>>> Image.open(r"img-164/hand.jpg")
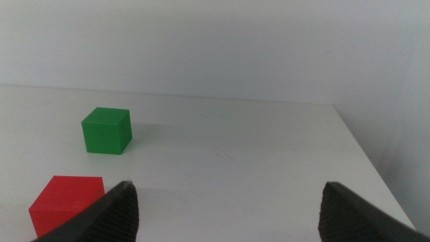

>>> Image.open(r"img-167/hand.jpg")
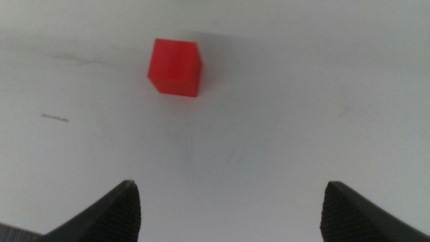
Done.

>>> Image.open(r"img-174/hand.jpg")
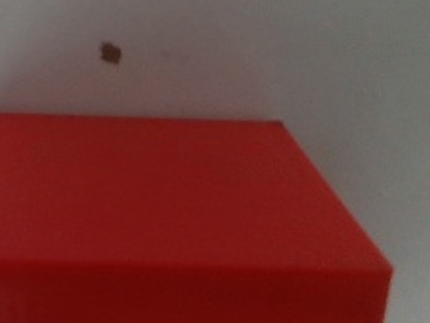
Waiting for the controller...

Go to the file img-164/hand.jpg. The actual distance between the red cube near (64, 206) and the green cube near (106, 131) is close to 168 millimeters.
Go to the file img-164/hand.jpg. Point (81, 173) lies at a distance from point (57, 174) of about 31 millimeters.
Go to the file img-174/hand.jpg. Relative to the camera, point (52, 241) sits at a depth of 82 millimeters.
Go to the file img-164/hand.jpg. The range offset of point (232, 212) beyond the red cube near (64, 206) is 74 millimeters.
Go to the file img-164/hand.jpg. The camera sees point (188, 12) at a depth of 576 millimeters.
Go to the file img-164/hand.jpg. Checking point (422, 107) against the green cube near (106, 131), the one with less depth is the green cube near (106, 131).
